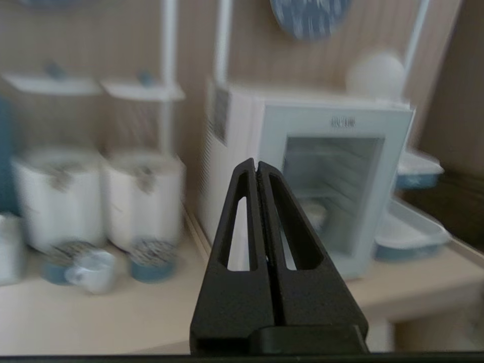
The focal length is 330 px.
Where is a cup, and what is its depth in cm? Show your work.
Pixel: (92, 273)
Opposite edges: (75, 260), (114, 280)
Size in the image = sqrt((114 - 75)^2 + (280 - 260)^2) = 44 px
Physical size ≈ 9.7 cm
Depth = focal length * physical size / size in the image = 330 * 9.7 / 44 = 72.7 cm
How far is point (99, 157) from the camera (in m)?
0.833
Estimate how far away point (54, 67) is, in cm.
74.4
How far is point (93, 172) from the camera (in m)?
0.817
